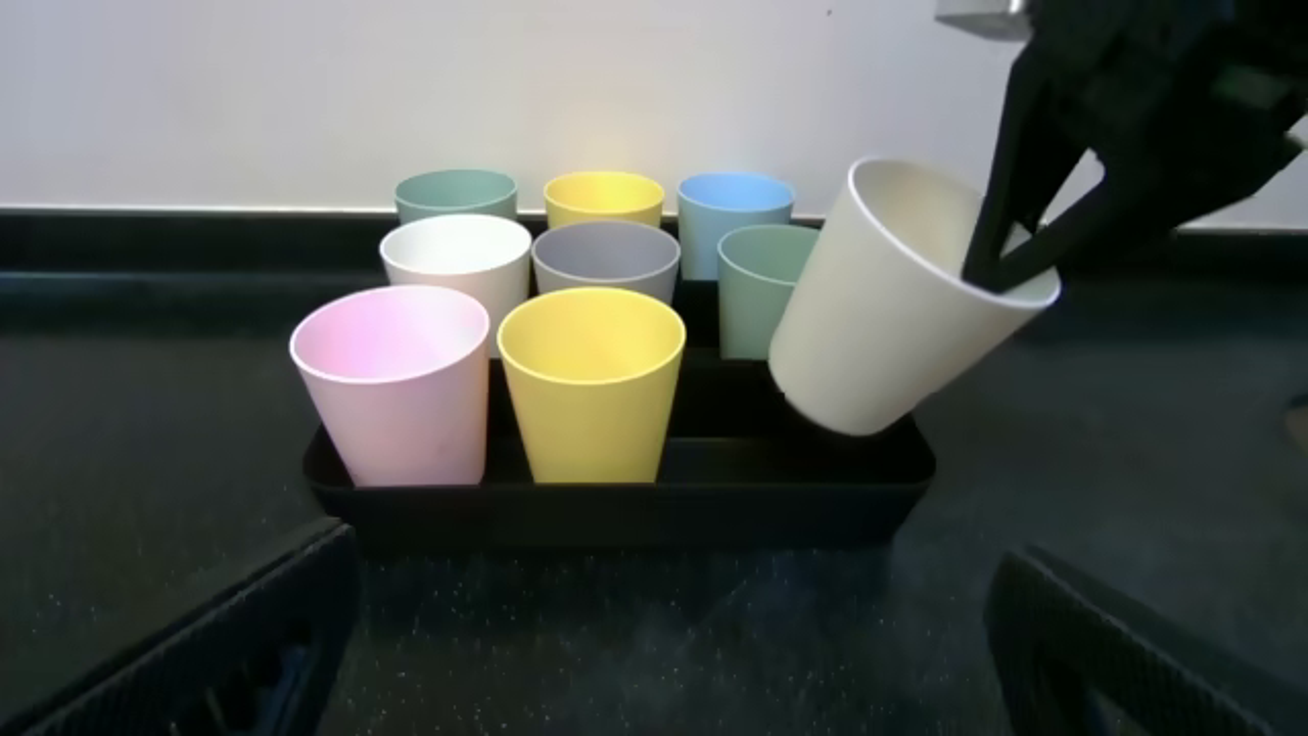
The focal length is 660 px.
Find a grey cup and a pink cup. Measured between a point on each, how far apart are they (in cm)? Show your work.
Grey cup: pixel (605, 260), depth: about 36.0 cm
Pink cup: pixel (395, 383), depth: about 22.7 cm
Difference across the image: about 9.1 cm
Depth difference = 36.0 - 22.7 = 13.3 cm
Straight-line distance = sqrt(difference across the image^2 + depth difference^2) = sqrt(9.1^2 + 13.3^2) = 16.1 cm
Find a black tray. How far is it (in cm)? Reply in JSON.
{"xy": [612, 495], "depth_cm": 25.8}
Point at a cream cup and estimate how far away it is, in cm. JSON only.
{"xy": [898, 307], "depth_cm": 19.5}
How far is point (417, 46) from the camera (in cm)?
41.8
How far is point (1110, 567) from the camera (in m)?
0.284
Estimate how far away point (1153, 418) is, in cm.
37.9
